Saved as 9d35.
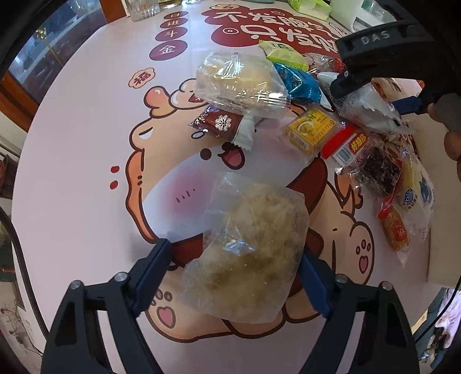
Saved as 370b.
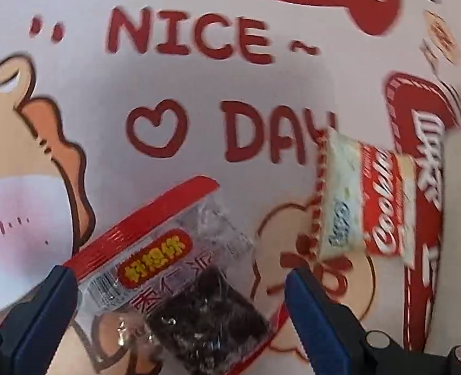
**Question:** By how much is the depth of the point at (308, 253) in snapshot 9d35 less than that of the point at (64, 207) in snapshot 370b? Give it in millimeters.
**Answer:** 39 millimetres

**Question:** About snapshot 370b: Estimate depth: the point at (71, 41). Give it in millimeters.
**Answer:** about 145 millimetres

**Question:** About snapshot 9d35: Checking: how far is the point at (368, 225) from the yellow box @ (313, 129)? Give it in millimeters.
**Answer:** about 102 millimetres

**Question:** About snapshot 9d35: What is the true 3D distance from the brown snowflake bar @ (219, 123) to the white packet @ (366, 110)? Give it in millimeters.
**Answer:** about 123 millimetres

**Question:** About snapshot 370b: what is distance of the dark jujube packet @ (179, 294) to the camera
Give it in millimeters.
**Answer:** about 129 millimetres

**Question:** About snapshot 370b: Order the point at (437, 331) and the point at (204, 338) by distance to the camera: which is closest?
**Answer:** the point at (204, 338)

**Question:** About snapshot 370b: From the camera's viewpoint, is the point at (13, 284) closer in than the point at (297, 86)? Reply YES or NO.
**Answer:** YES

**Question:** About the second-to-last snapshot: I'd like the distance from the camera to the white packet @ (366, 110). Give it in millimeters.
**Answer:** about 100 millimetres

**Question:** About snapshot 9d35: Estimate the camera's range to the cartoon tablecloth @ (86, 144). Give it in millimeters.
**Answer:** about 137 millimetres

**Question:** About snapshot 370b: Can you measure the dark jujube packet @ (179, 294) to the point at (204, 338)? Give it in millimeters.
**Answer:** about 21 millimetres

